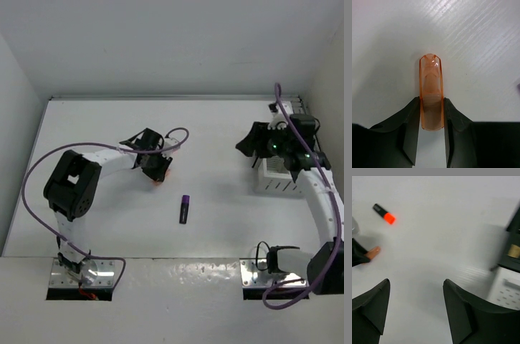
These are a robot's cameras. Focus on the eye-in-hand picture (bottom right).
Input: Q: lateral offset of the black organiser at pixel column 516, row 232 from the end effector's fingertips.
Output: 14.6 centimetres to the right to line up with the black organiser at pixel column 516, row 232.
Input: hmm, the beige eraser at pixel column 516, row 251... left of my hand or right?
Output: Right, as far as I can tell.
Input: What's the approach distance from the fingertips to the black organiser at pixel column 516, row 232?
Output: Roughly 8.0 centimetres ahead of the tips.
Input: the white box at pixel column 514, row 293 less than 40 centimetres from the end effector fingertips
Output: Yes
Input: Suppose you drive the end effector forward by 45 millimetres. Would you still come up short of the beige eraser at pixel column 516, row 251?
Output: Yes
